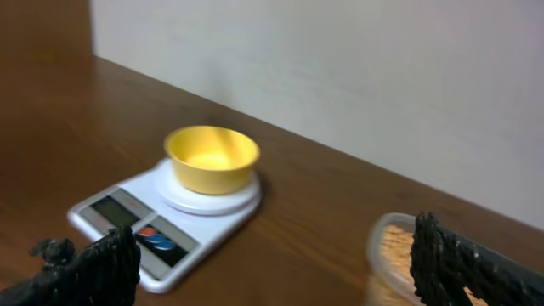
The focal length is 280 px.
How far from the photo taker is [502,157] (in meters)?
0.510

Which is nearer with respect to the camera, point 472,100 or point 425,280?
point 425,280

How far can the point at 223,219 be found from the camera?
0.331 metres

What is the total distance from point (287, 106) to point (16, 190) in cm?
51.0

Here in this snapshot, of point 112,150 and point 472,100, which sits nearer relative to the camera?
point 112,150

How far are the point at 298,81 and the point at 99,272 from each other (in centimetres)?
60.3

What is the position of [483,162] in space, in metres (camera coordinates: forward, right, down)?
(0.525, 0.411, 0.022)

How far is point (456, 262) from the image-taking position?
70 millimetres

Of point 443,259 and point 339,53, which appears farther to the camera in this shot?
point 339,53

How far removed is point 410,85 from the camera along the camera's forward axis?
0.540 metres

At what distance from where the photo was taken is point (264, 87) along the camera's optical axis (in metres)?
0.677

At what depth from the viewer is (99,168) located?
413 mm

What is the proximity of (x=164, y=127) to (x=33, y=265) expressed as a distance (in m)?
0.348

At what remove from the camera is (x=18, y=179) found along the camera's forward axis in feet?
1.189

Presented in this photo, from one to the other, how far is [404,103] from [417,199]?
0.631 feet

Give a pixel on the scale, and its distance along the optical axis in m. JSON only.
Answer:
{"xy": [127, 216], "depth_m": 0.315}

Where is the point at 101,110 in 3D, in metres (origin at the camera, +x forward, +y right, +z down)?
(0.590, -0.361, -0.088)

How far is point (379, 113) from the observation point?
581mm
